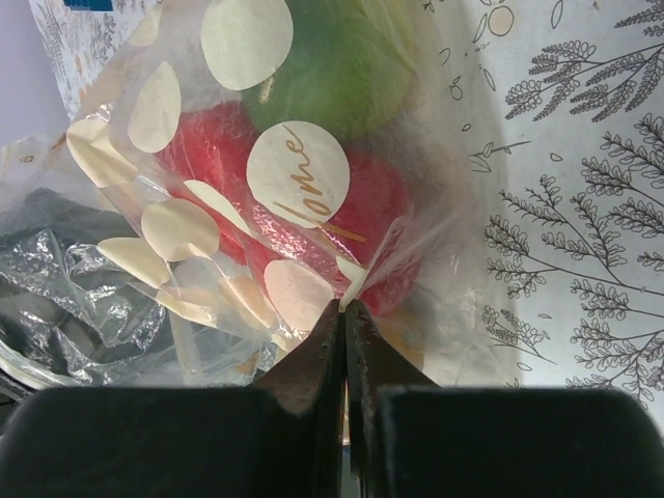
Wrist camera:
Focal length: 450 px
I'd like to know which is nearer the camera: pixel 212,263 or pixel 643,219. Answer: Pixel 643,219.
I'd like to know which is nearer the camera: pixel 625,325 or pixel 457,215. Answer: Pixel 625,325.
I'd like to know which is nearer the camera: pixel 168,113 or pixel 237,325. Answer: Pixel 168,113.
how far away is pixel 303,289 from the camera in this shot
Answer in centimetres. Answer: 15.3 cm.
